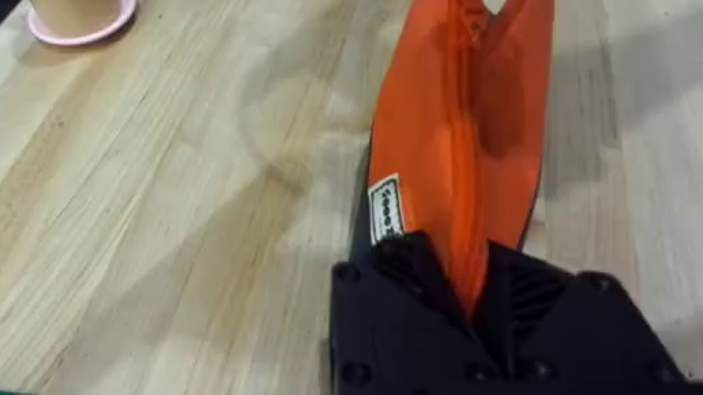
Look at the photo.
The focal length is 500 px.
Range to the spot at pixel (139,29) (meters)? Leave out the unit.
0.371

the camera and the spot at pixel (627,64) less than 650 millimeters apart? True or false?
True.

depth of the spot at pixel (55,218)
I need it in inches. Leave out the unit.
10.9

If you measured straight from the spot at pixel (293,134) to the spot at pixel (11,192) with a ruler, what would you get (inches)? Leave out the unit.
6.8

